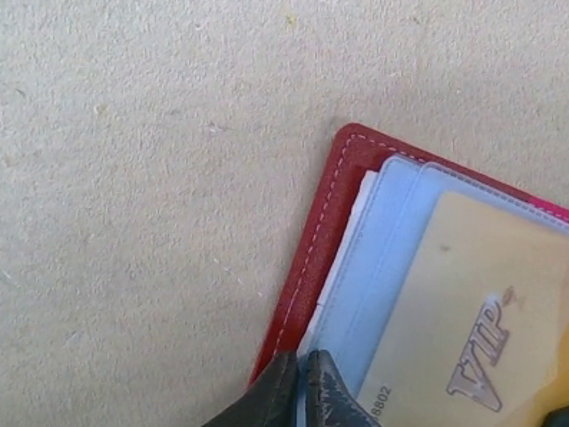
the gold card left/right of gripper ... Right
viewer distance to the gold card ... 15 centimetres
